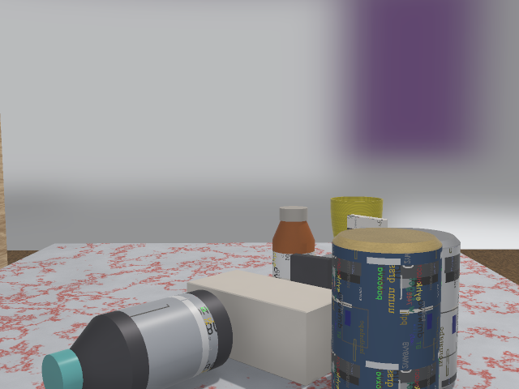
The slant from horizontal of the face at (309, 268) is 90°.
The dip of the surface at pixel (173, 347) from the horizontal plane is 75°.
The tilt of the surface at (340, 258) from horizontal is 90°.
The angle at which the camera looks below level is 5°.
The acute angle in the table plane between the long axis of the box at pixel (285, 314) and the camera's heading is 48°.
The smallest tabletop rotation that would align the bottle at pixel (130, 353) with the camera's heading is 44°.
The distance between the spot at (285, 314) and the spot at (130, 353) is 118 mm.
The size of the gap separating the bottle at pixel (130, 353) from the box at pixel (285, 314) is 22 mm.
